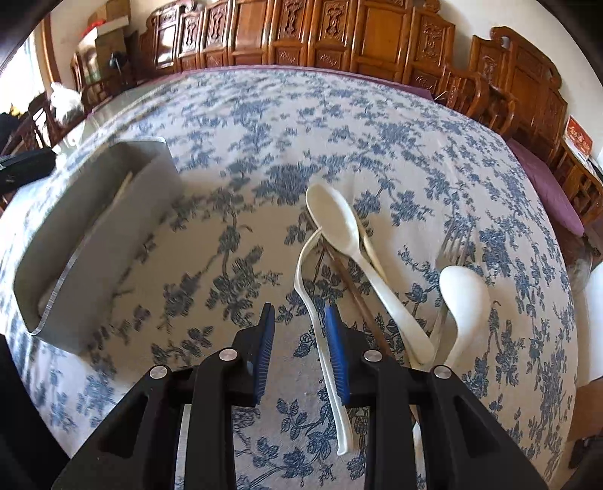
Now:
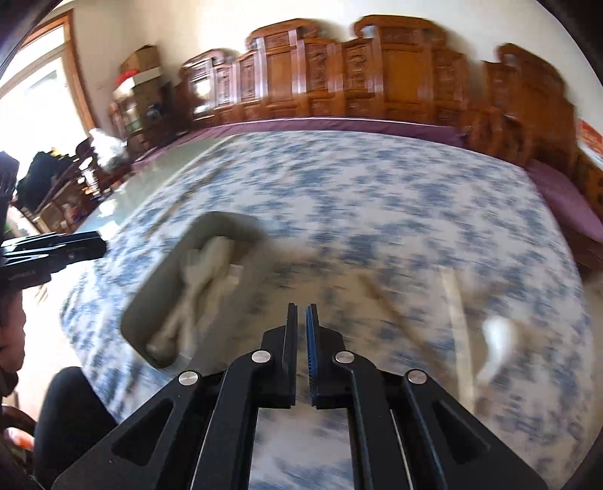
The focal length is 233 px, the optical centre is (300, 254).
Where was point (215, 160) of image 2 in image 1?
[157, 99]
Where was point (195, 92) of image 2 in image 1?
[160, 41]
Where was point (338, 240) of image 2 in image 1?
[260, 170]
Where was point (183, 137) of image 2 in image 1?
[140, 85]
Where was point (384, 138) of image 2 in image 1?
[347, 80]
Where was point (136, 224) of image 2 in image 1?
[65, 171]
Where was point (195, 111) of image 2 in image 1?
[157, 60]
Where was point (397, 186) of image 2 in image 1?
[348, 121]
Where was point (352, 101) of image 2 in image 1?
[322, 52]
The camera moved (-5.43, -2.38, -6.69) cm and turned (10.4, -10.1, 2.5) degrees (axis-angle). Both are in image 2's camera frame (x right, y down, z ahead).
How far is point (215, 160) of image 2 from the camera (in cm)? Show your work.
Same point in image 1: (157, 99)
Lens distortion: too large to triangulate
Depth ≈ 59.9 cm
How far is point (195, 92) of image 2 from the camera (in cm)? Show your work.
Same point in image 1: (160, 41)
Lens distortion: too large to triangulate
Depth ≈ 137.7 cm
